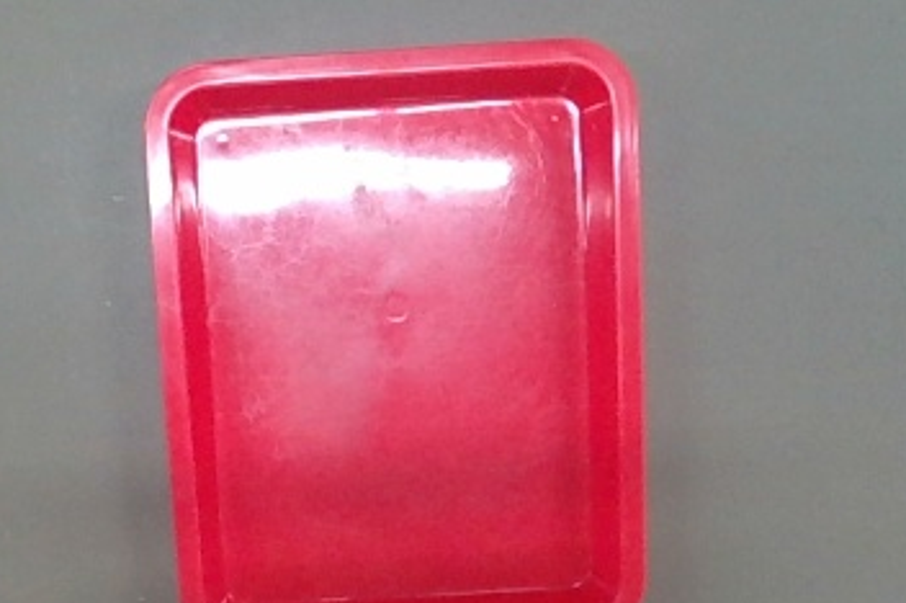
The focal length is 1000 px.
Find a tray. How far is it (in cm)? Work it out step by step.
Location: (395, 235)
Endpoints: (164, 364), (640, 337)
Span in the image = sqrt((640 - 164)^2 + (364 - 337)^2) = 477 px
True span ≈ 26.0 cm
Distance = focal length * true span / span in the image = 1000 * 26.0 / 477 = 54.5 cm
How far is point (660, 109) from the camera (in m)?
0.553
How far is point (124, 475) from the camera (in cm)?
58.9
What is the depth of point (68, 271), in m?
0.574
